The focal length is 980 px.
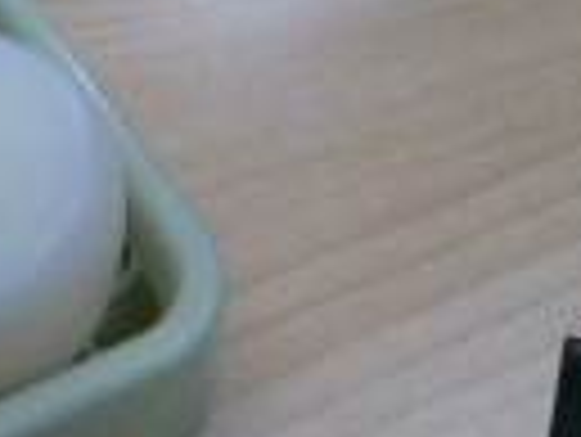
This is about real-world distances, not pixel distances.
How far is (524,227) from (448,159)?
0.02m

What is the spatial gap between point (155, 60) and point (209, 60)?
0.01 meters

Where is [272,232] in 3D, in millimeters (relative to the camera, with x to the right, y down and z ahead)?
(-5, 3, 215)

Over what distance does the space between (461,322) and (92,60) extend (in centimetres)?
10.6

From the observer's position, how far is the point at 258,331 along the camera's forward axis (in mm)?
198

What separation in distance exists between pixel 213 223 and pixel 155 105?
3.7cm

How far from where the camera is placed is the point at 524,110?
0.820 feet

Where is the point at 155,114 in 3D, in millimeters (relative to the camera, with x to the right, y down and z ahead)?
(-32, -24, 231)

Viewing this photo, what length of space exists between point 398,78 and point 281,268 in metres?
0.07

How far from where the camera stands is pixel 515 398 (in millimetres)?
198

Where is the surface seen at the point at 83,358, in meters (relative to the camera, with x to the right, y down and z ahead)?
(-0.033, 0.022, 0.154)

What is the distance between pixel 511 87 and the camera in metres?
0.25

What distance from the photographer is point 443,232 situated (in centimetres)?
22.2

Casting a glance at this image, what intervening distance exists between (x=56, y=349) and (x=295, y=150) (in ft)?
0.32

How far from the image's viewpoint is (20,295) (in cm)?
14.0

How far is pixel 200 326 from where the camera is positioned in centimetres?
15.7

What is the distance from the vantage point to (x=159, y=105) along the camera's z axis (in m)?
0.23

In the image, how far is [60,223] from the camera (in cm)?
14.6
